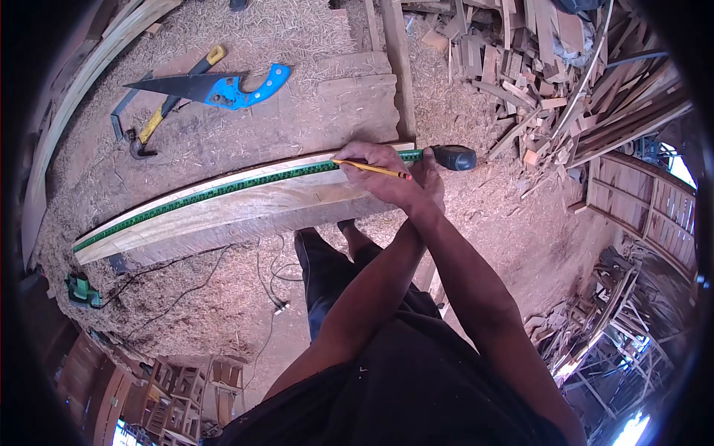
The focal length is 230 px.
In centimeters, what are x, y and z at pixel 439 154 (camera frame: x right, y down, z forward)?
(15.3, -15.0, 42.5)

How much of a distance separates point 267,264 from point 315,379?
1235mm

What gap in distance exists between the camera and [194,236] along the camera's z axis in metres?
0.458

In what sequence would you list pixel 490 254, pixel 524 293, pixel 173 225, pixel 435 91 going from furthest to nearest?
pixel 524 293
pixel 490 254
pixel 435 91
pixel 173 225

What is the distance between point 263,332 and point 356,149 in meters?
1.634

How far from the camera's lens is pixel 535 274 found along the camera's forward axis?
1.796 m

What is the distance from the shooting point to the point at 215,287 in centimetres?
112.7

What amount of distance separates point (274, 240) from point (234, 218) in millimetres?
882

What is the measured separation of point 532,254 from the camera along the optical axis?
5.559 ft

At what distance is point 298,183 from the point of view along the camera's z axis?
17.04 inches

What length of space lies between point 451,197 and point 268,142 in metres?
1.139

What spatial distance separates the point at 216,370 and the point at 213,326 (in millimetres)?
477

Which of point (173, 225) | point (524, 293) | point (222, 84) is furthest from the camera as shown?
point (524, 293)

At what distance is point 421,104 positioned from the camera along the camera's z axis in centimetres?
82.3

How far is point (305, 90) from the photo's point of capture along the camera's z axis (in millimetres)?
375

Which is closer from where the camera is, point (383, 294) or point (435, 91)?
point (383, 294)

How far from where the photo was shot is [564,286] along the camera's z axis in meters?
2.095

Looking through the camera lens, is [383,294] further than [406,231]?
No

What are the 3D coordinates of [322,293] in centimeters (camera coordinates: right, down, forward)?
(-11.9, 18.5, 62.7)

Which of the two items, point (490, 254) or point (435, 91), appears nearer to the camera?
point (435, 91)

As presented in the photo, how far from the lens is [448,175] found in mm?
1102

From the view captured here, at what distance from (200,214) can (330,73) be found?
405 millimetres

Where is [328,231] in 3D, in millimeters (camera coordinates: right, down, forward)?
(-205, 19, 1296)
